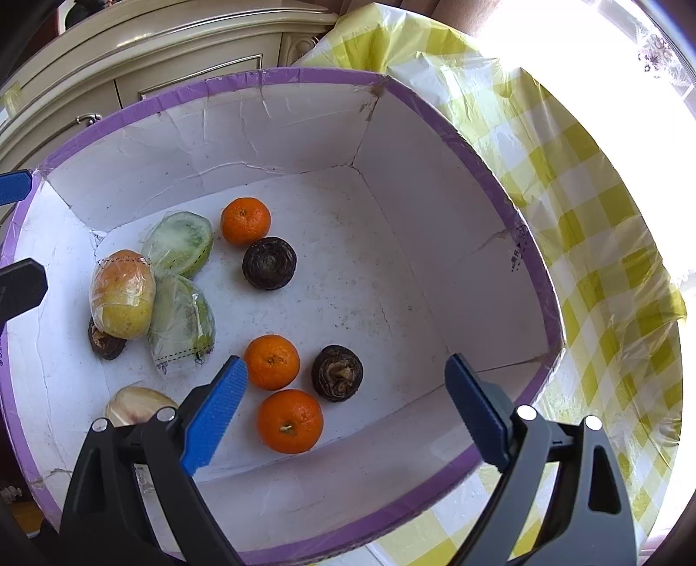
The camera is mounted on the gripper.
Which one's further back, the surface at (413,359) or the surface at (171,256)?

My answer is the surface at (413,359).

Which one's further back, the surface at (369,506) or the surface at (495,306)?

My answer is the surface at (495,306).

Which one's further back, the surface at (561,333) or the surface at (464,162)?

My answer is the surface at (464,162).

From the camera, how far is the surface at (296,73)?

15.1 centimeters from the camera.

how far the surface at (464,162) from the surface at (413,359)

approx 15.9 centimeters

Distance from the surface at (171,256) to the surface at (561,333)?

Around 25.7 centimeters, point to point.

